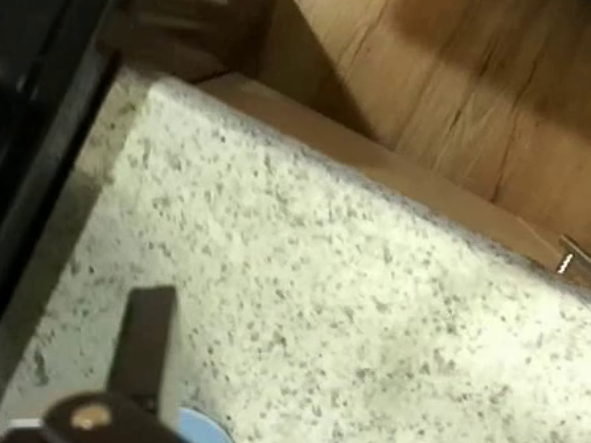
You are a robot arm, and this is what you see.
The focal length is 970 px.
[request] How far apart are the counter seen at (365, 348) and pixel (373, 107) in real space, point to point (inches)? Format: JSON
[reply] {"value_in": 31.9}
[request] Give me the range from the camera to the counter seen at (365, 348). I need it in inches. Format: JSON
[reply] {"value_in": 20.5}
[request] Find the distance between pixel (184, 243) and pixel (213, 117). I need it in inches. Format: JSON
[reply] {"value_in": 2.7}
[request] distance from camera to pixel (343, 118) (inches)? Format: JSON
[reply] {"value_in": 51.2}
[request] How far does pixel (90, 411) lie from the point of view of this shot (inches)? Format: JSON
[reply] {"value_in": 4.5}
[request] Please tell me the depth of pixel (184, 243) as seen from the camera. I need it in inches. Format: JSON
[reply] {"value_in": 20.2}
[request] Depth of pixel (373, 107) from the viewer (inches)? Format: JSON
[reply] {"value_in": 51.0}
[request] How far away from the viewer does pixel (368, 396) sit (inches)? Format: JSON
[reply] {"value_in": 20.6}
